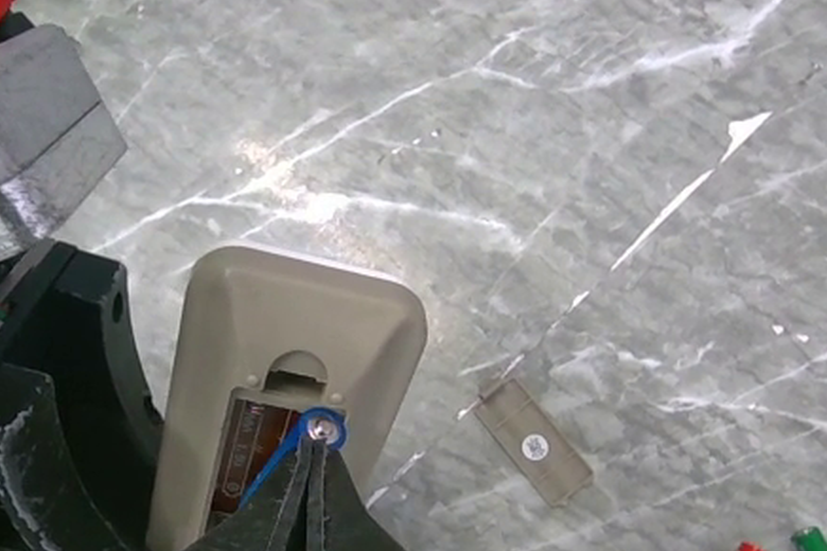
Is the beige battery cover seen at x=288, y=336 closer to the right or left edge of the photo?
Answer: Left
Could the gripper sweep through the whole left half of the photo and hit the part of the beige battery cover seen at x=288, y=336?
Answer: Yes
